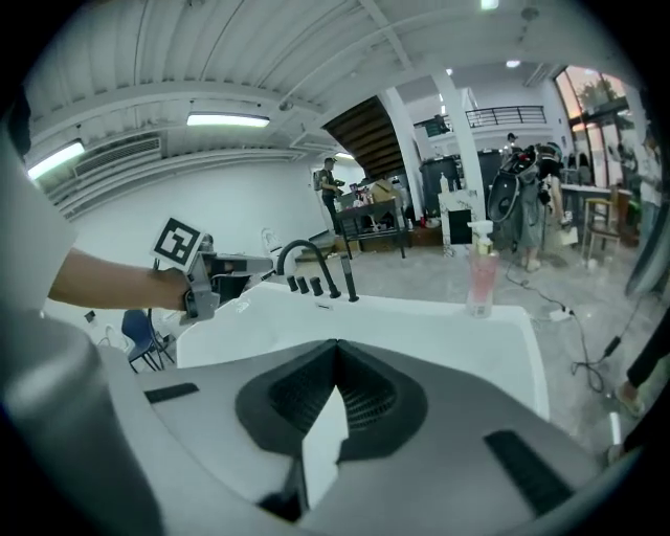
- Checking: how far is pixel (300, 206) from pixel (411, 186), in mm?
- Somewhere around 2730 millimeters.
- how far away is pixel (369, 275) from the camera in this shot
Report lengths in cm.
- Somewhere near 203.2 centimeters.
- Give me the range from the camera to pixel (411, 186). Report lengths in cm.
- That's 226.9 centimeters.
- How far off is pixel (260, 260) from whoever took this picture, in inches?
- Somewhere near 9.8 inches.
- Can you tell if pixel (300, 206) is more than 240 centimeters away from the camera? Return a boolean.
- True
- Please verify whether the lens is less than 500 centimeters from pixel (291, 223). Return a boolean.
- True
